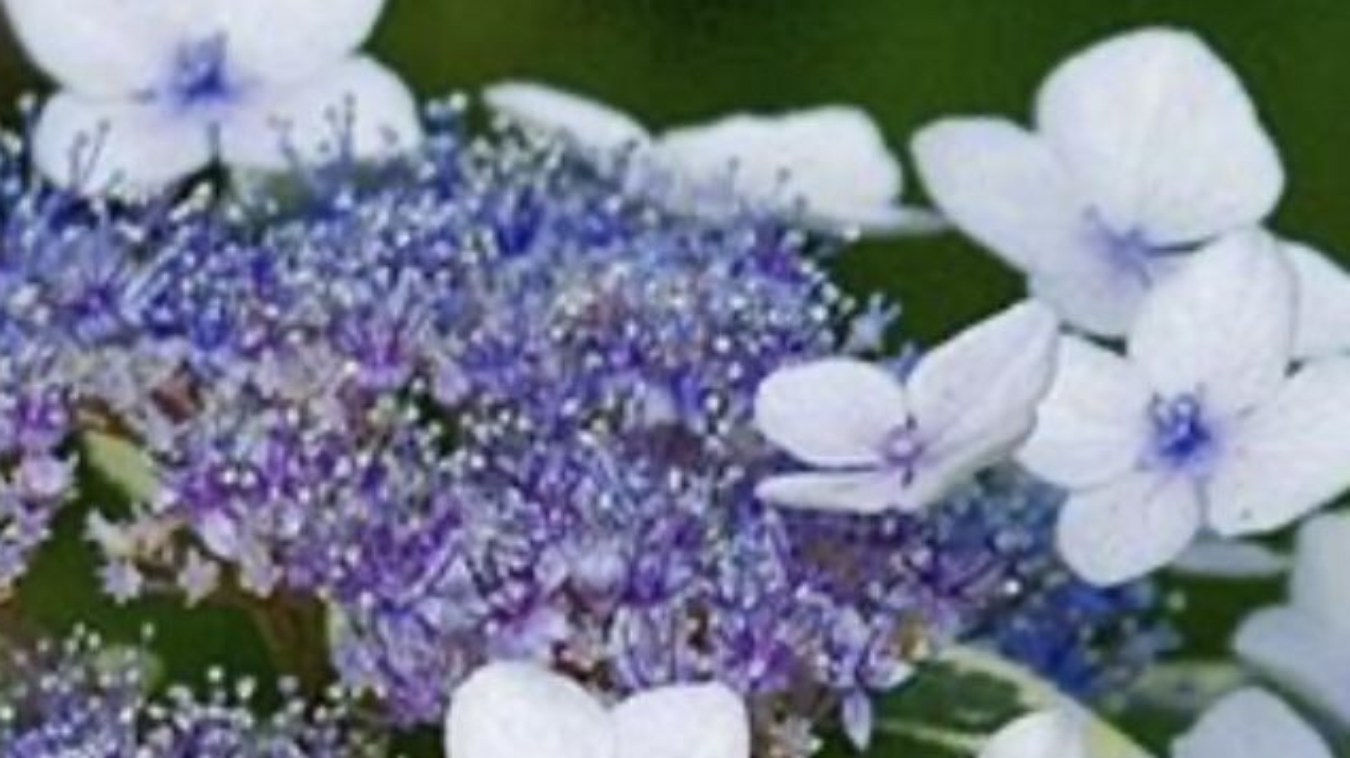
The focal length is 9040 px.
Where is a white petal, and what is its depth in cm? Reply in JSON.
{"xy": [1162, 136], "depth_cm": 70.2}
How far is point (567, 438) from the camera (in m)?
0.64
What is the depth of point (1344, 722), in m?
0.70
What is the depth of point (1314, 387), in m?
0.66
